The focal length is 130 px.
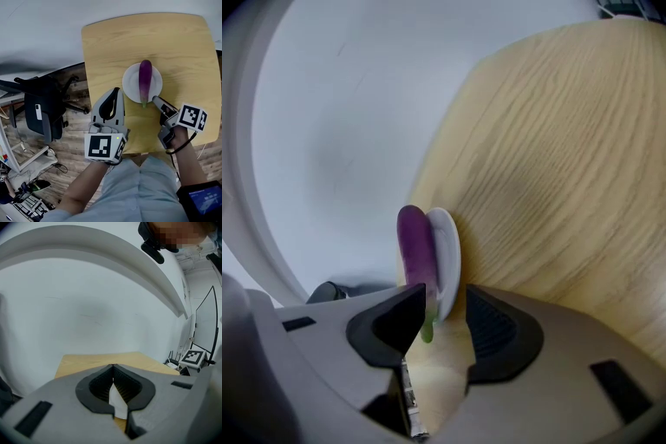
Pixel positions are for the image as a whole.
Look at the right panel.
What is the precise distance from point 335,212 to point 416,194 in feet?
1.080

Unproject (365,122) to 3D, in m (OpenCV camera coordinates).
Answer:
(-0.202, -0.254, 0.258)

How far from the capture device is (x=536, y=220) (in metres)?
0.078

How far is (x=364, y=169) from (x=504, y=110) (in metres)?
0.378

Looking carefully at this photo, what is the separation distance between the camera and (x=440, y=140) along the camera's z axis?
26.4 cm

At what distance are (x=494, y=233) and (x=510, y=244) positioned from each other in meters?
0.020

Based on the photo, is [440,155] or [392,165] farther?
[392,165]

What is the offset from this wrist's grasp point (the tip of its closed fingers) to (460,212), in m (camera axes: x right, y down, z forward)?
(0.025, -0.064, 0.049)

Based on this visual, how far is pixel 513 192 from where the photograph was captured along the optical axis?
0.323 ft

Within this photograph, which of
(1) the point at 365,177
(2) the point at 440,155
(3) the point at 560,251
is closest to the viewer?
(3) the point at 560,251

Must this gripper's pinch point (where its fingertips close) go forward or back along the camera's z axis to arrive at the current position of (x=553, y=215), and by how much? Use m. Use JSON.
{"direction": "back", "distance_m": 0.038}

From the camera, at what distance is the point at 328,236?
44.6 centimetres

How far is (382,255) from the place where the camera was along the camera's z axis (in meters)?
0.612

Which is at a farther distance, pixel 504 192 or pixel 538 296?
pixel 504 192

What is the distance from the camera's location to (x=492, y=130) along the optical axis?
5.15 inches

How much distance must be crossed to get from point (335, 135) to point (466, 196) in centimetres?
38.6

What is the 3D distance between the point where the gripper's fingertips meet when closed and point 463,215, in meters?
0.079

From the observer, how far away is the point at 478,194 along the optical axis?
0.441 feet

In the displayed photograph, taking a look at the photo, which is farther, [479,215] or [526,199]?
[479,215]

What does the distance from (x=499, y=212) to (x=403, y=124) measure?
0.343 m

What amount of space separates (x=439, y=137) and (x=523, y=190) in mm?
269

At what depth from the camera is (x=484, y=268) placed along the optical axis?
4.28 inches

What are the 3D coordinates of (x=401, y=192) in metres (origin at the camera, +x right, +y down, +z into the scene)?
(-0.141, -0.100, 0.421)

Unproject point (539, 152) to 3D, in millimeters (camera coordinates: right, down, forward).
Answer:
(74, -54, 80)

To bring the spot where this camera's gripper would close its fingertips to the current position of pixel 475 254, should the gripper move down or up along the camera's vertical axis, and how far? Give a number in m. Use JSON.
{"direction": "up", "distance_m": 0.021}

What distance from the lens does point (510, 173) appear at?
10.3 cm

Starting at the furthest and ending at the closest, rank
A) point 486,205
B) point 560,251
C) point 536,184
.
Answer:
point 486,205 > point 536,184 > point 560,251
